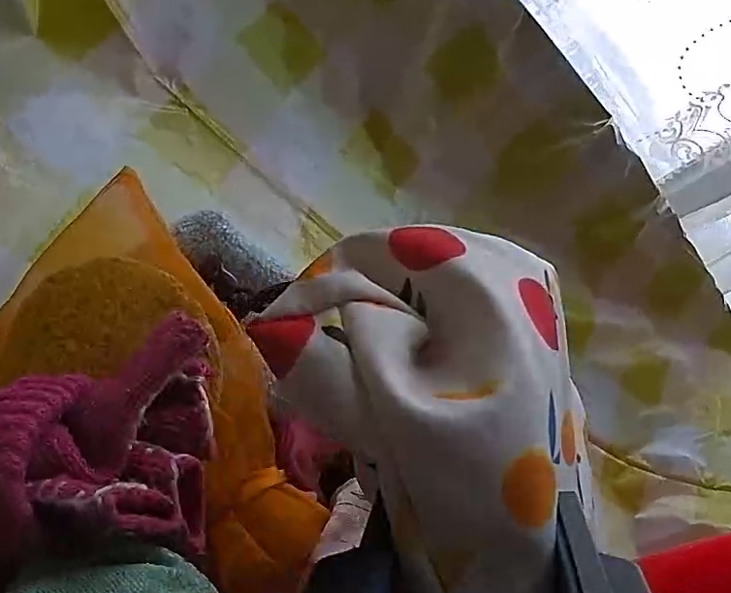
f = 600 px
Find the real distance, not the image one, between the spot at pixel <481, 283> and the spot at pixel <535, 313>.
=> 12 millimeters
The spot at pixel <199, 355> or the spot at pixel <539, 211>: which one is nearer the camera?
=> the spot at pixel <199, 355>
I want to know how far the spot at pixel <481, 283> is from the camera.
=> 100 millimeters
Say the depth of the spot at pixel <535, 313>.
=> 103 millimeters
